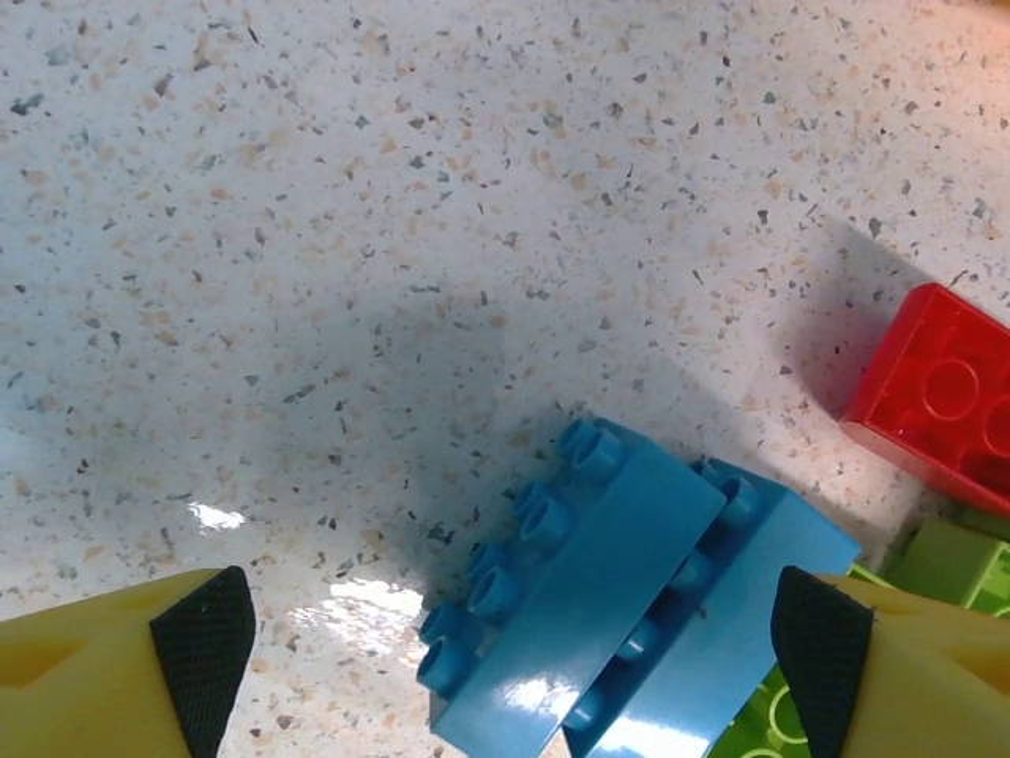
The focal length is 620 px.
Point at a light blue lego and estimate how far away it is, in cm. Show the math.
Position in the image: (562, 592)
Edges: (489, 543), (639, 654)
Span in the image = sqrt((639 - 489)^2 + (654 - 543)^2) = 187 px
True span ≈ 3.5 cm
Depth = focal length * true span / span in the image = 620 * 3.5 / 187 = 11.6 cm
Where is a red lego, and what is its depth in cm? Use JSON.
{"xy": [931, 403], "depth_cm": 12.3}
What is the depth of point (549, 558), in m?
0.109
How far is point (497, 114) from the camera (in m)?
0.131
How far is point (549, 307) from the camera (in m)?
0.135
